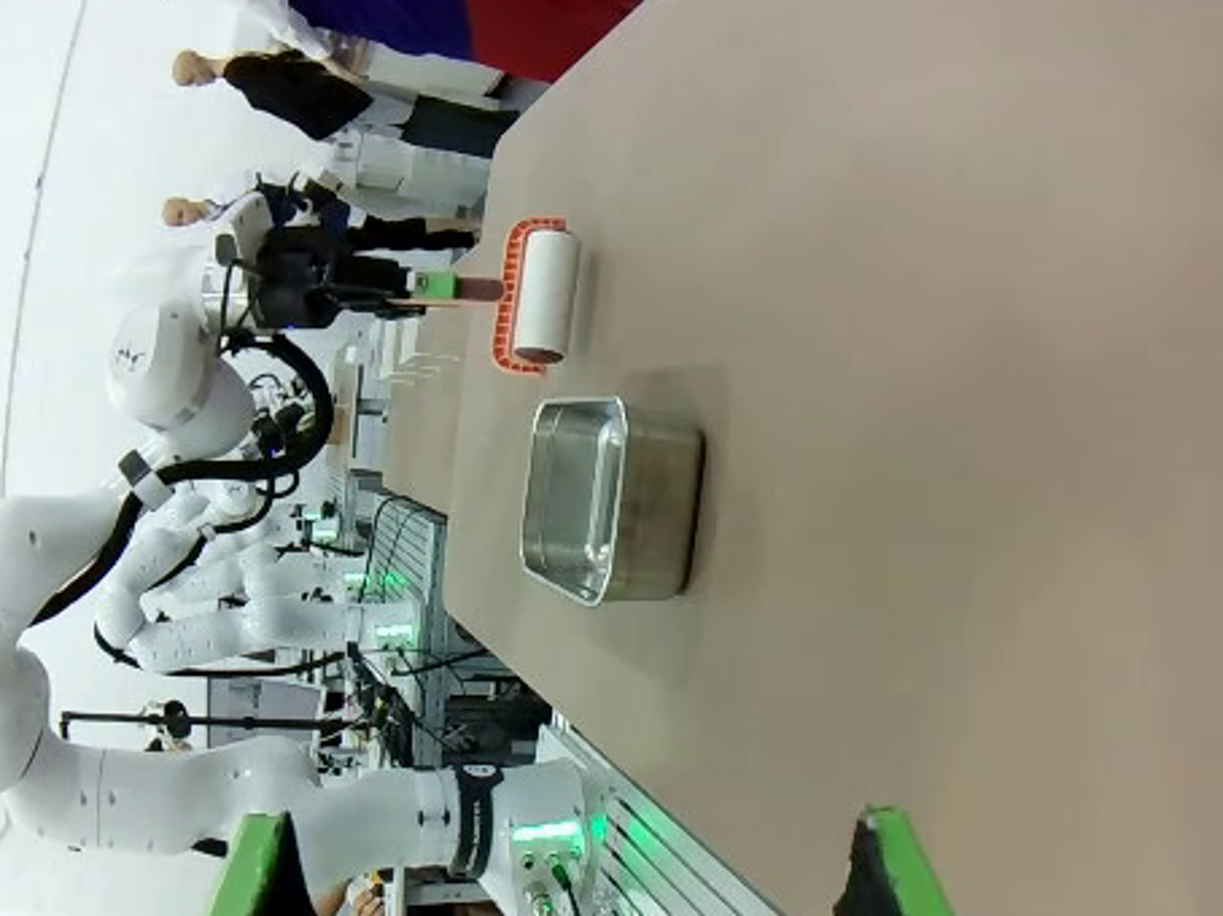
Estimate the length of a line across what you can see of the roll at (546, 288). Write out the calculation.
Real size ~ 11.1 cm
Edge pixels: (537, 363), (554, 229)
Size in pixels = sqrt((554 - 537)**2 + (363 - 229)**2) = 135 px
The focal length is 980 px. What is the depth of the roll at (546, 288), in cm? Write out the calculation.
Distance from the camera = focal length * real size / size in pixels = 980 * 11.1 / 135 = 80.6 cm
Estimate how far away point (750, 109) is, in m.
0.54
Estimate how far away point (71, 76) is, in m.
3.38
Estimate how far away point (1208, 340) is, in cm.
26.0
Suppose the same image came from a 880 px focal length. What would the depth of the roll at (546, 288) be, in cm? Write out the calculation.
Distance from the camera = focal length * real size / size in pixels = 880 * 11.1 / 135 = 72.4 cm
